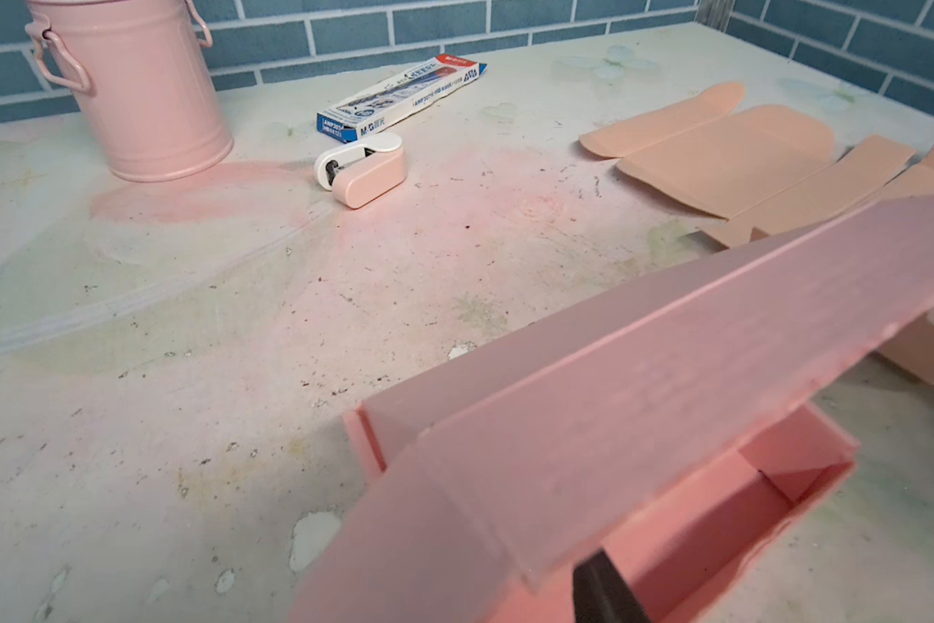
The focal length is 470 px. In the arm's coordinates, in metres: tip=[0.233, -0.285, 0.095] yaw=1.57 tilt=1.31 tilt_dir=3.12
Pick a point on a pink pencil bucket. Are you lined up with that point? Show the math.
Pink pencil bucket: at (121, 43)
Where the gripper would land if lowered vertically: below the image
Error right in the image ≈ -0.228 m
Error up in the image ≈ 0.297 m
Image right, in the arm's axes = (cos(yaw), sin(yaw)) = (cos(1.57), sin(1.57)) = (0.001, 1.000)
Image up, in the arm's axes = (-sin(yaw), cos(yaw)) = (-1.000, 0.001)
Move = error right × image right + error up × image up = -0.228 × (0.001, 1.000) + 0.297 × (-1.000, 0.001) = (-0.297, -0.228) m
Target = tip + move = (0.233, -0.285) + (-0.297, -0.228) = (-0.064, -0.513) m
Length of the move = √((-0.297)² + (-0.228)²) = 0.374 m
Lined up (within 0.02 m)? 0.374 ≥ 0.02, so no
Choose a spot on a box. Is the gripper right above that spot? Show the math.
Box: at (401, 95)
Where the gripper would land if lowered vertically: below the image
Error right in the image ≈ -0.064 m
Error up in the image ≈ 0.412 m
Image right, in the arm's axes = (cos(yaw), sin(yaw)) = (cos(1.57), sin(1.57)) = (0.001, 1.000)
Image up, in the arm's axes = (-sin(yaw), cos(yaw)) = (-1.000, 0.001)
Move = error right × image right + error up × image up = -0.064 × (0.001, 1.000) + 0.412 × (-1.000, 0.001) = (-0.412, -0.064) m
Target = tip + move = (0.233, -0.285) + (-0.412, -0.064) = (-0.179, -0.349) m
Length of the move = √((-0.412)² + (-0.064)²) = 0.417 m
Lined up (within 0.02 m)? 0.417 ≥ 0.02, so no
